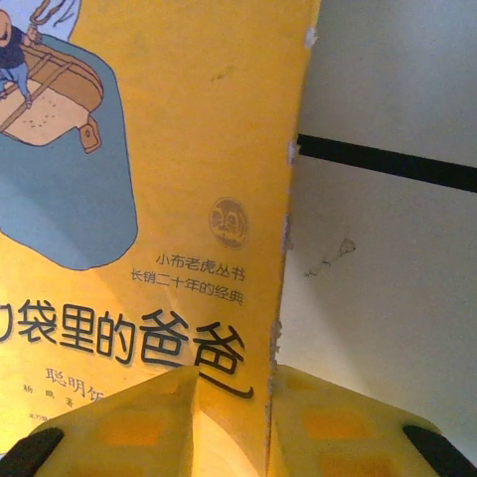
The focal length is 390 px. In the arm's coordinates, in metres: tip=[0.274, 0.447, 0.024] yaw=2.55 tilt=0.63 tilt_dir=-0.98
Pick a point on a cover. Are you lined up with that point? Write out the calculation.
Cover: at (101, 199)
Going straight down, the gripper lands at: (229, 387)
Error right in the image ≈ -0.026 m
Error up in the image ≈ 0.045 m
Image right, in the arm's axes = (cos(yaw), sin(yaw)) = (cos(2.55), sin(2.55)) = (-0.830, 0.558)
Image up, in the arm's axes = (-sin(yaw), cos(yaw)) = (-0.558, -0.830)
Move = error right × image right + error up × image up = -0.026 × (-0.830, 0.558) + 0.045 × (-0.558, -0.830) = (-0.004, -0.052) m
Target = tip + move = (0.274, 0.447) + (-0.004, -0.052) = (0.270, 0.395) m
Distance to move = √((-0.004)² + (-0.052)²) = 0.052 m
Lined up (within 0.02 m)? 0.052 ≥ 0.02, so no
